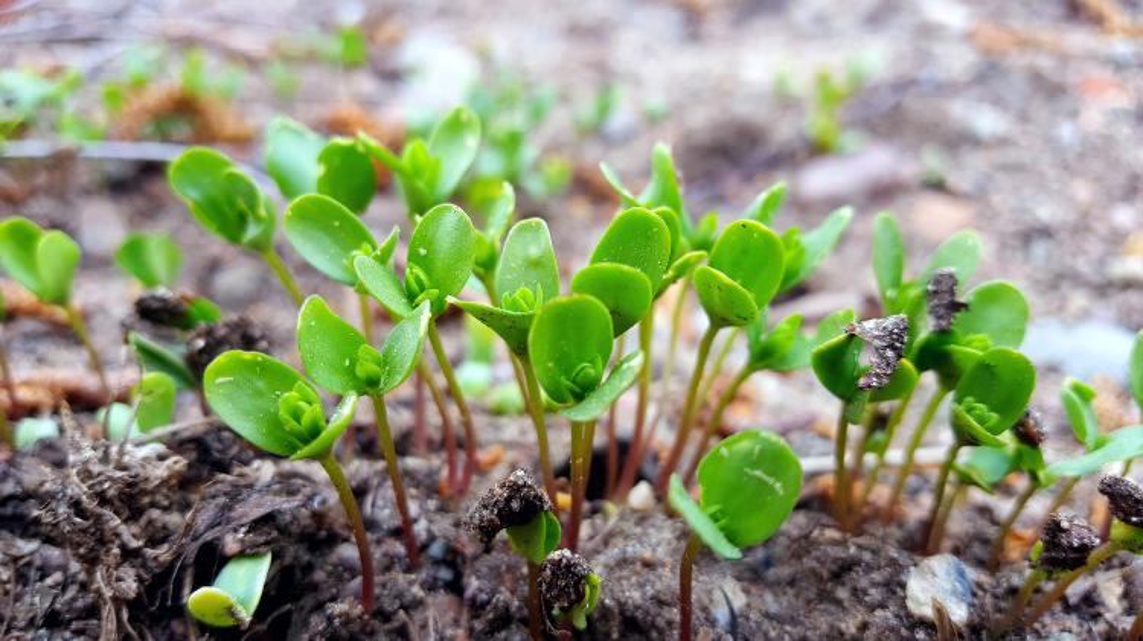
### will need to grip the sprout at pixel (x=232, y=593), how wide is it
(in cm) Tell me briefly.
0.6 cm

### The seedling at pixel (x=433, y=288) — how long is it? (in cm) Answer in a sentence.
I'd put the seedling at pixel (x=433, y=288) at 3.0 cm.

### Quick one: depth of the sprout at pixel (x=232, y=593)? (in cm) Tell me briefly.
12.6 cm.

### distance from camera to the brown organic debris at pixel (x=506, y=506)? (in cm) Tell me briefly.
11.4 cm from the camera.

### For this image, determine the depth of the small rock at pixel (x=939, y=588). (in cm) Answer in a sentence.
It's 13.4 cm away.

